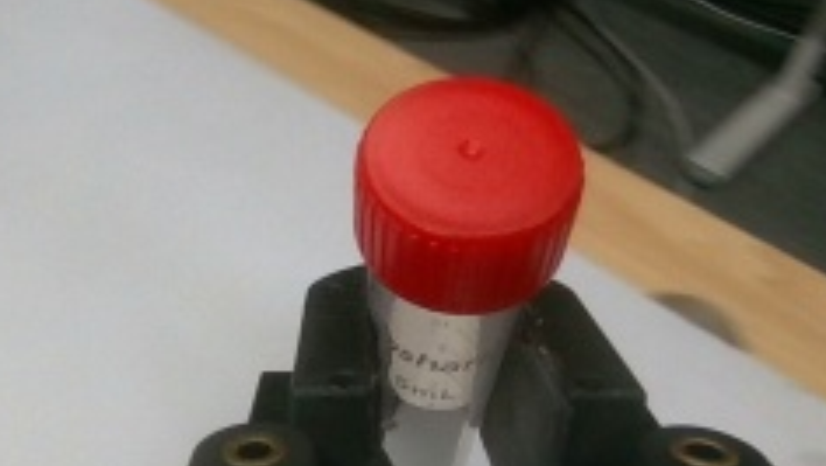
1. Verify: width of the red cap near (470, 155) > 0.01 meters?
yes
